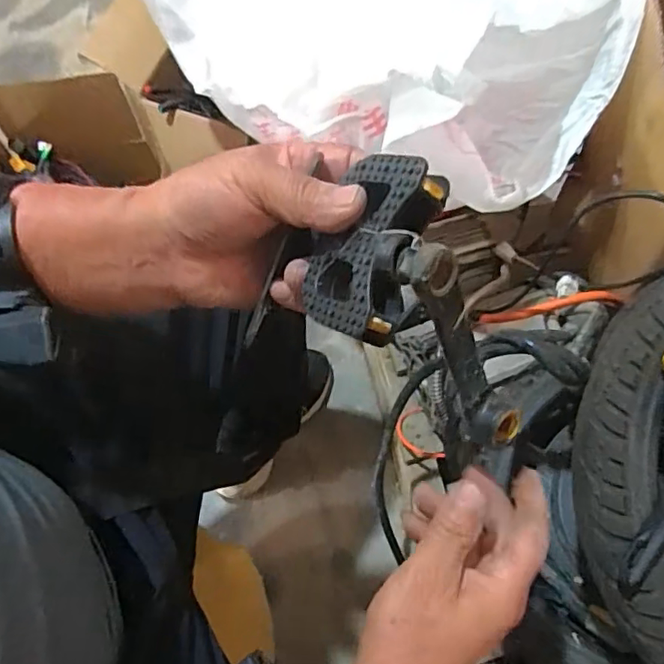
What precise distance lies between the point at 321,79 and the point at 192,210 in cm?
39.8

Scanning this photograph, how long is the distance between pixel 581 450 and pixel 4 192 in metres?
0.374

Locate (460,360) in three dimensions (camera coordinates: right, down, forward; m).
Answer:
(0.064, 0.017, 0.271)

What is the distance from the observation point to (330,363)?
91.9cm

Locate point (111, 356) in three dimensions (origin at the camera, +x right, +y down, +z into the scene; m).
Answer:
(-0.164, 0.025, 0.445)

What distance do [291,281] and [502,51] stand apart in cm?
51.6

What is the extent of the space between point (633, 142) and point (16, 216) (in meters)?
0.549

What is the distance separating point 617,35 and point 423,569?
552 millimetres

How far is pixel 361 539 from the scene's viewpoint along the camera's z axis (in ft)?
2.553

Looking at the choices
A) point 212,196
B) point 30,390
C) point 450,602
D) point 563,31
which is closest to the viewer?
point 450,602

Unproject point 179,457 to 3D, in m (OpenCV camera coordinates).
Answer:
(-0.117, 0.103, 0.438)

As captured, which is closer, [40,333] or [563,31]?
[40,333]

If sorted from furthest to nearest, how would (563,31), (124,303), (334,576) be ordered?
(334,576), (563,31), (124,303)

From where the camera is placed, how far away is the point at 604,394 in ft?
1.252

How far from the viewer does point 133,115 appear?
0.727 meters

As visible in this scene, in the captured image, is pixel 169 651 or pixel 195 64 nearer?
pixel 169 651

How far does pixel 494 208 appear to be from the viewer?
24.10 inches

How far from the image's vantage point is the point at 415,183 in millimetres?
266

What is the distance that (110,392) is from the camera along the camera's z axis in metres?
0.439

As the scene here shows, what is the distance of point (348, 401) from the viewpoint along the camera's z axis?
0.896 meters

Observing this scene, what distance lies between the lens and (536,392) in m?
0.579

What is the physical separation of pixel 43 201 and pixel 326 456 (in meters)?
0.619

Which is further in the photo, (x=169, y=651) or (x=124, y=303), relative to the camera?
(x=169, y=651)
